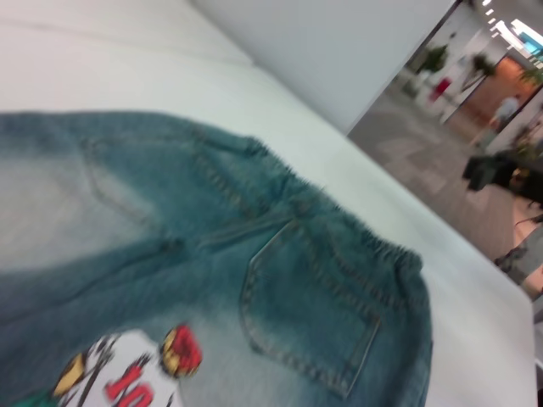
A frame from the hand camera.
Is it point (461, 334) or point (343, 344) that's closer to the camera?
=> point (343, 344)
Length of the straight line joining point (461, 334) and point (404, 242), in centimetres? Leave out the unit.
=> 14.5
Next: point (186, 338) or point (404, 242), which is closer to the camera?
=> point (186, 338)
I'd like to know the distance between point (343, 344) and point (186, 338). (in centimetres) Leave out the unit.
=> 14.1
